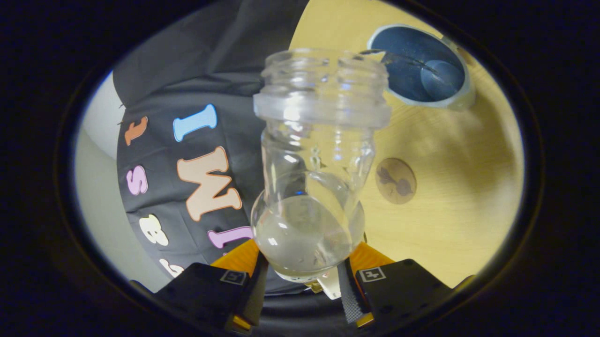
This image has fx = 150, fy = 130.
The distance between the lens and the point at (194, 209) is 619 mm.
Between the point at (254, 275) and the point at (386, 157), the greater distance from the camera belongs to the point at (386, 157).
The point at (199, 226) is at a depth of 616 mm.
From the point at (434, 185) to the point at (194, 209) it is 888 mm.
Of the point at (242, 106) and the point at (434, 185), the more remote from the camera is the point at (242, 106).
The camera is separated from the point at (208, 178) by 654 mm.
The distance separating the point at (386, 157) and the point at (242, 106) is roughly 775 mm.
